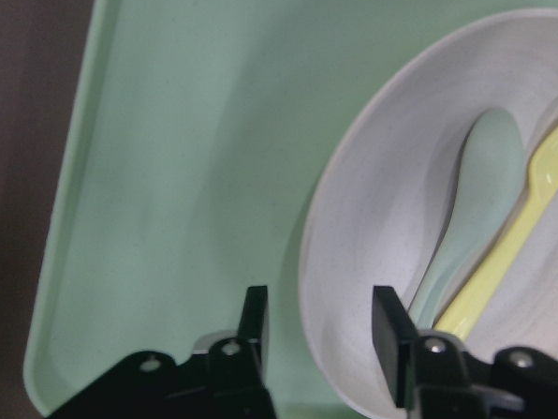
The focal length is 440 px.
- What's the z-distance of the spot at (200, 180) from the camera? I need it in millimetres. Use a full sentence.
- The spot at (200, 180) appears at a camera distance of 177 millimetres.
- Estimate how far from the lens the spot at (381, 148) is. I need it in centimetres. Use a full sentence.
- In camera coordinates, the spot at (381, 148) has a depth of 19.1 centimetres.
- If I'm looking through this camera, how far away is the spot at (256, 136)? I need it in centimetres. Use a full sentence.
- Relative to the camera, the spot at (256, 136) sits at a depth of 17.8 centimetres.
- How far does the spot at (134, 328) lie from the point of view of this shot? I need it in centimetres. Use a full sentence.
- The z-distance from the camera to the spot at (134, 328) is 18.7 centimetres.
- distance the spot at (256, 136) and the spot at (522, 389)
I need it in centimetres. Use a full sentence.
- The vector from the spot at (256, 136) to the spot at (522, 389) has a length of 12.5 centimetres.
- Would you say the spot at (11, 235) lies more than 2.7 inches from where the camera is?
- Yes.
